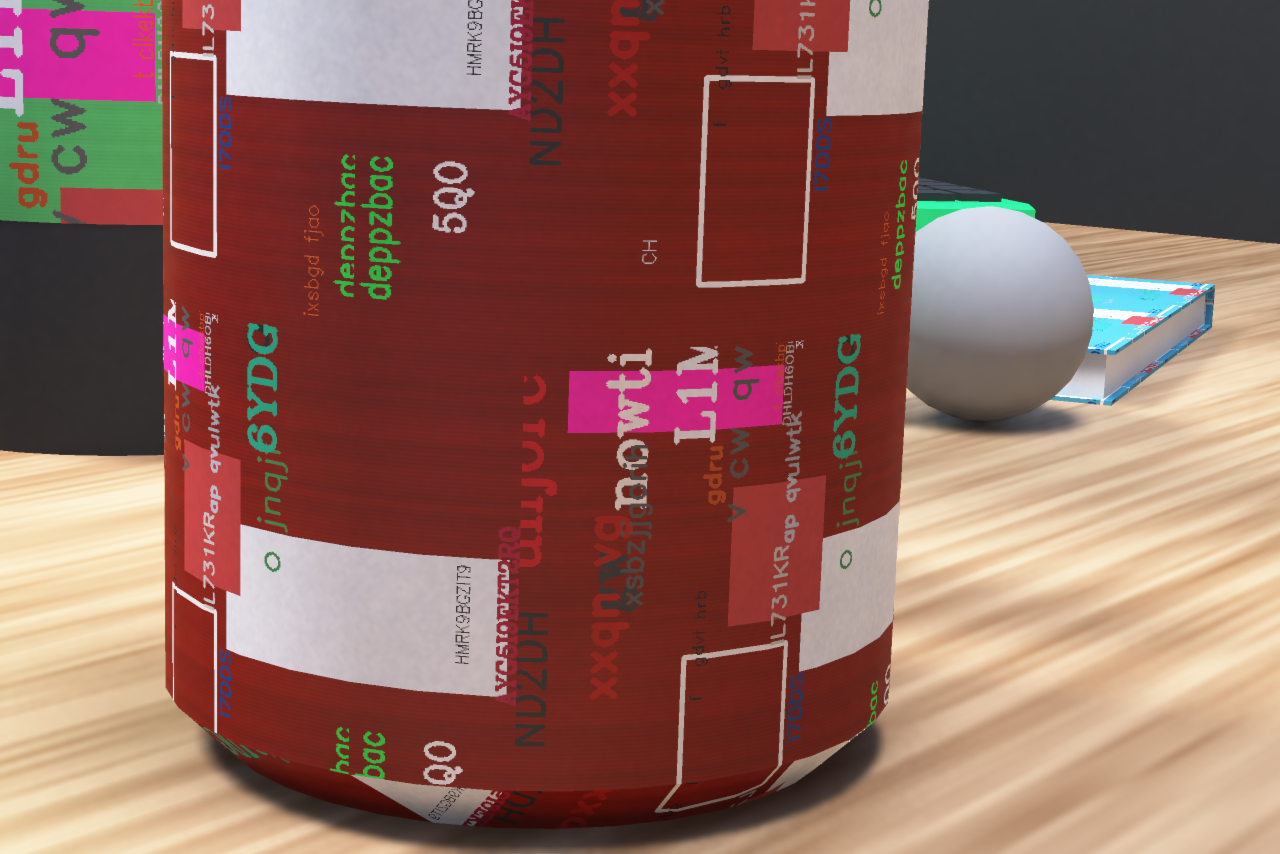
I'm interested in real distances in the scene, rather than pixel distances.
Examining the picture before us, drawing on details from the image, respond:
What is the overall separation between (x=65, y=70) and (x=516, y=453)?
0.647 ft

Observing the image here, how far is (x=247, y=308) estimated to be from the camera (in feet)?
0.681

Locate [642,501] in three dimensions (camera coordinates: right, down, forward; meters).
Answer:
(0.000, 0.007, 0.203)

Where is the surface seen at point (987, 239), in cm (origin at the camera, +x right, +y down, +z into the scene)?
(6.7, -3.6, 42.4)

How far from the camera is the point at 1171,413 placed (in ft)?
1.509

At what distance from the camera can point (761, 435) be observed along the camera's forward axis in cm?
20.7

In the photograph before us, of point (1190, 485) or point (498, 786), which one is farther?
point (1190, 485)

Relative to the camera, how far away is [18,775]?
0.223 meters

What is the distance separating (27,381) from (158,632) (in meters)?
0.117

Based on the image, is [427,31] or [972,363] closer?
[427,31]

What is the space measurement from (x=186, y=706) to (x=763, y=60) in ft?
0.289

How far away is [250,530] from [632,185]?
5.1cm

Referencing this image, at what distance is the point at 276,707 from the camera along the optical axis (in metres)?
0.212

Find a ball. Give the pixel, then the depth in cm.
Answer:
[995,314], 41.9 cm

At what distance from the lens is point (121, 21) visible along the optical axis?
367 millimetres

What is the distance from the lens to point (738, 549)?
208mm

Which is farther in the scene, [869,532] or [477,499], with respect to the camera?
[869,532]

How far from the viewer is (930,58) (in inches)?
36.67
